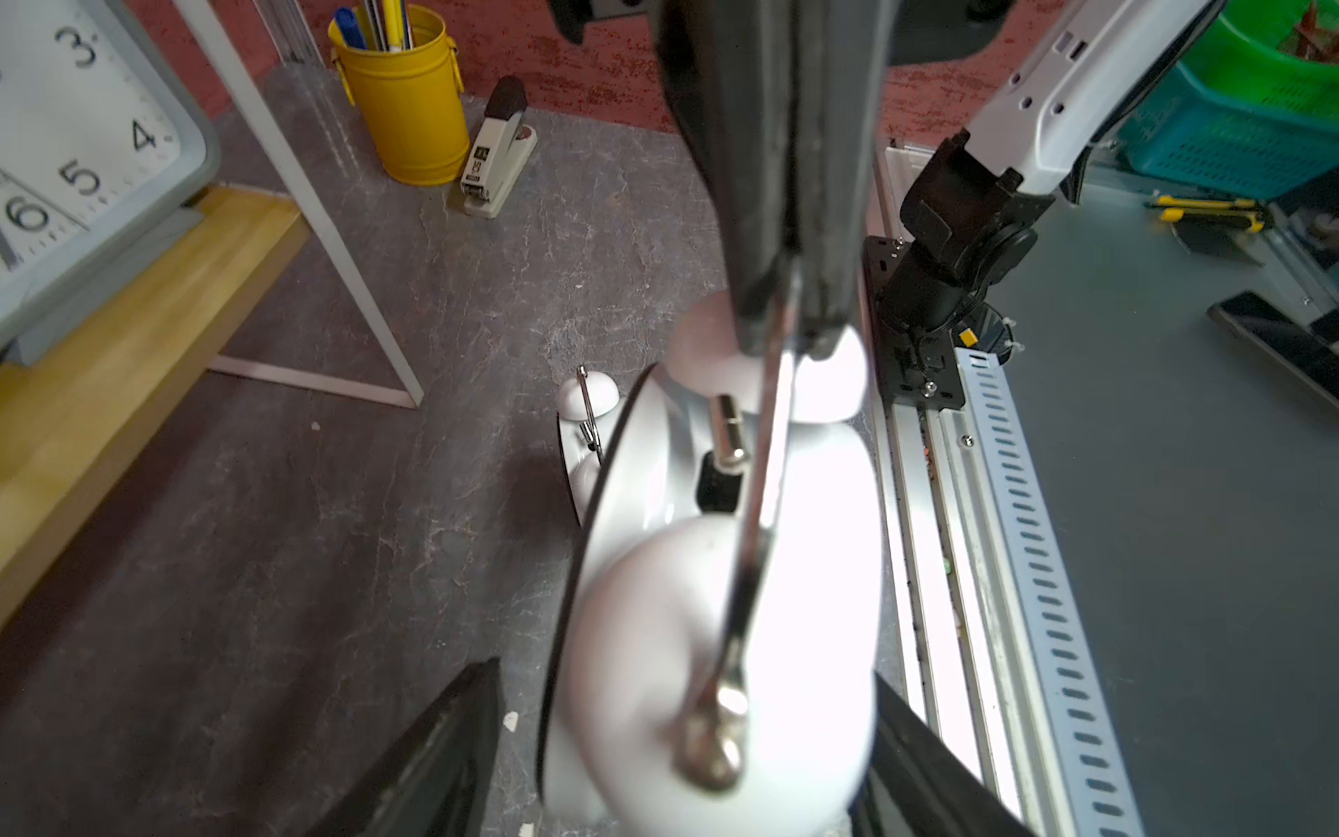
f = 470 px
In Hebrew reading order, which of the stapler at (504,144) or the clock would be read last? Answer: The clock.
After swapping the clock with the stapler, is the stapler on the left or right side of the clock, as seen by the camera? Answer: Left.
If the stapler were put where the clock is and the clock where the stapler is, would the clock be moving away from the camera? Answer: Yes.
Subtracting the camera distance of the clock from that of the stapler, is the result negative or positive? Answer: Positive.
